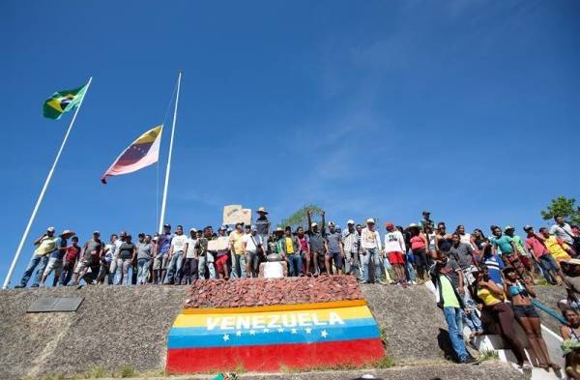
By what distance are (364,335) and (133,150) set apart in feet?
40.0

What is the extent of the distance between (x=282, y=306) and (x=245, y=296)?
3.53ft

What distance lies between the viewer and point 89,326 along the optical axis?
855 centimetres

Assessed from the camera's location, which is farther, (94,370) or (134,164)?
(134,164)

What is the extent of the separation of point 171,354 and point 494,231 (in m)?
10.4

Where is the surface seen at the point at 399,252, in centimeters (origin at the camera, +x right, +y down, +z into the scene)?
(337, 193, 1030)

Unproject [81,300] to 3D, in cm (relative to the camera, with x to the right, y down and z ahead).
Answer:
(-588, 311, 947)

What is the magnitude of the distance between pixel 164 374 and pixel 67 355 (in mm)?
2595

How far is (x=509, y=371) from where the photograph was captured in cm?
611

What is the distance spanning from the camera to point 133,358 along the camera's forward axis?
7.57m

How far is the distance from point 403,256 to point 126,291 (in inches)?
334

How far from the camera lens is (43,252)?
10.9m

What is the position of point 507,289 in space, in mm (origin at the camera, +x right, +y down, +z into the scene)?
(4513, 2071, 6973)

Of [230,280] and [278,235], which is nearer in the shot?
[230,280]

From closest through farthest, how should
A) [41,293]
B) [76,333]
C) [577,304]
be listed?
[577,304], [76,333], [41,293]

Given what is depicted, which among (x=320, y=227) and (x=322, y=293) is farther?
(x=320, y=227)

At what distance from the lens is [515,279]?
6.86m

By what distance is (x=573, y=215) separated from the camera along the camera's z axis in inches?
1244

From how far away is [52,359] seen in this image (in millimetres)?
7664

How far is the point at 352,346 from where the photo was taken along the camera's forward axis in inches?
291

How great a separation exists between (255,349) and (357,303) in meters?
2.73

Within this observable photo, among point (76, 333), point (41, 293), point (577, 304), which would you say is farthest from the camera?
point (41, 293)

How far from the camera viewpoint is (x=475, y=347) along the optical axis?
716cm
